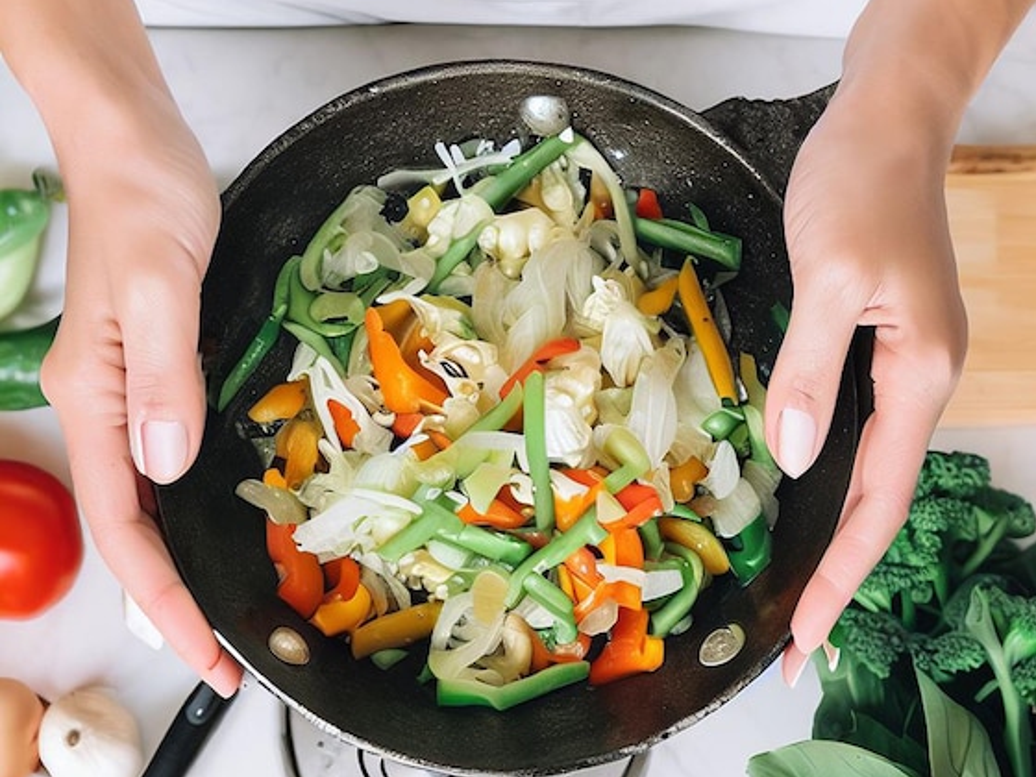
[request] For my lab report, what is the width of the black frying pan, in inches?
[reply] approximately 10.2 in
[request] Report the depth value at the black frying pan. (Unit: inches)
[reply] approximately 30.4 in
